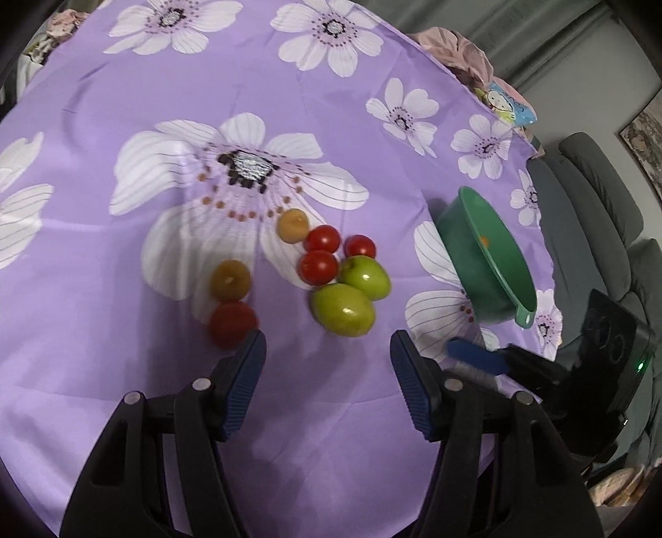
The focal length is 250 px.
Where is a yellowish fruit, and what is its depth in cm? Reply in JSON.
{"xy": [292, 224], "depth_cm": 19.3}
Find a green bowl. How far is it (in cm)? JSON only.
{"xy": [463, 236], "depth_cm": 25.7}
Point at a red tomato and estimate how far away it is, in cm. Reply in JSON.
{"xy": [231, 324], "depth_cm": 13.1}
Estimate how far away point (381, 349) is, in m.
0.201
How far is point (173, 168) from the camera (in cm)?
14.0
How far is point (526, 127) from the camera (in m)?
0.826
